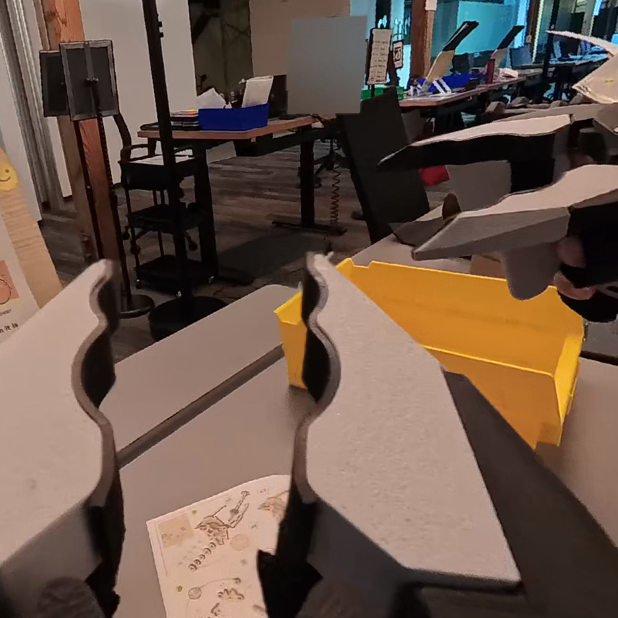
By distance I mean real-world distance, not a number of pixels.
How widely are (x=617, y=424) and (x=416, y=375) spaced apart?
23.34 inches

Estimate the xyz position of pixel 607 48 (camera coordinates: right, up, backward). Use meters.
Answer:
(0.944, 0.851, -1.927)

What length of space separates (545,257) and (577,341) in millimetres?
423

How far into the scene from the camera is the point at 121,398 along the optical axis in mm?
616

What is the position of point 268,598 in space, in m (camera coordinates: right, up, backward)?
(-0.033, -0.208, -0.377)

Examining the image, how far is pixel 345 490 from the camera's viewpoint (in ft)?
0.243

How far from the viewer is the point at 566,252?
0.281m

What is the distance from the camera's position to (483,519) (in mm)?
73

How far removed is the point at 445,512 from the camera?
0.241 ft

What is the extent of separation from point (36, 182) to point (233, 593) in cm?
500.2

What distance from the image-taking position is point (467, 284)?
0.712m

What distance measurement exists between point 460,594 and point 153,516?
0.445 meters

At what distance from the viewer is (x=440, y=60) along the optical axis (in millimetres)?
4472

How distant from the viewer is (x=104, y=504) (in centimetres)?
6.7

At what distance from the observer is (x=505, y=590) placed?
0.216 ft

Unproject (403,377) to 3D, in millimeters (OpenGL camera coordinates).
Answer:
(15, -12, -96)
